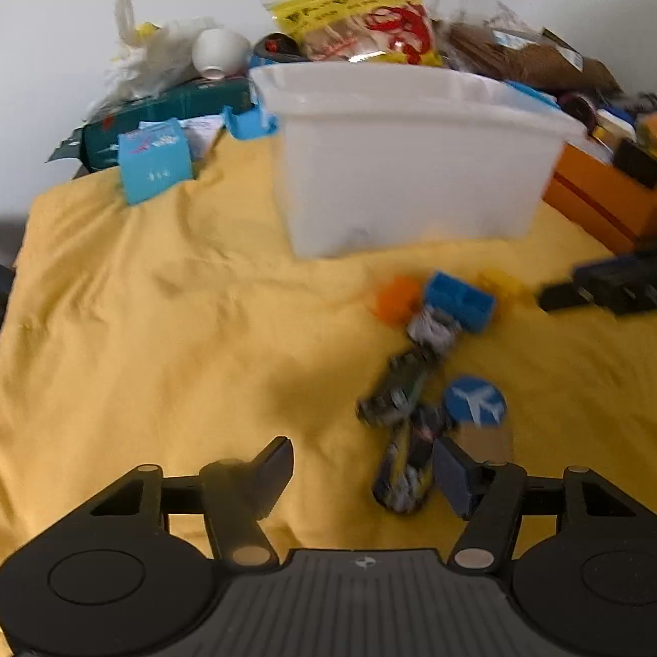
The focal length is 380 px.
If I flick the yellow cloth at pixel (159, 330) sideways toward whichever left-or-right border of the image is closest, does it go right or left?
Left
Relative to the yellow cloth at pixel (159, 330), is the camera's pointing error a rightward one?
Yes
If the camera had to dodge the teal box at pixel (159, 110), which way should it dodge, left or right?
Right
Is a right pan the correct fix for the light blue box at pixel (157, 160) being off-centre?
No
